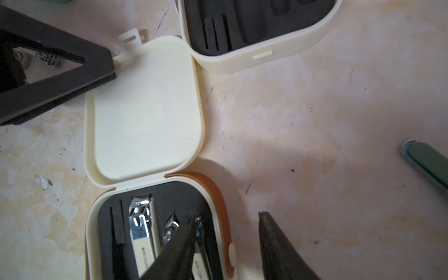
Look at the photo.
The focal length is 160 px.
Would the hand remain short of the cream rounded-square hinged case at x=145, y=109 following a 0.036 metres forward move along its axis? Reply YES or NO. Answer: YES
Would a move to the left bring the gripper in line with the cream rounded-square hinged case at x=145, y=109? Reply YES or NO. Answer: YES
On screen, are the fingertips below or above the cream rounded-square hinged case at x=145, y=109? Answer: below
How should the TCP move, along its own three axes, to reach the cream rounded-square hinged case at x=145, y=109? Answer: left 0.069 metres; up 0.049 metres; forward 0.068 metres
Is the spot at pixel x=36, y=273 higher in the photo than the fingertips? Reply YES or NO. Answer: NO
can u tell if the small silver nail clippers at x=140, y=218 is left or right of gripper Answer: left
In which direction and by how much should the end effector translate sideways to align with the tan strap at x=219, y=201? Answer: left 0.004 metres
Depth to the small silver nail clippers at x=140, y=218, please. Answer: 0.115 metres
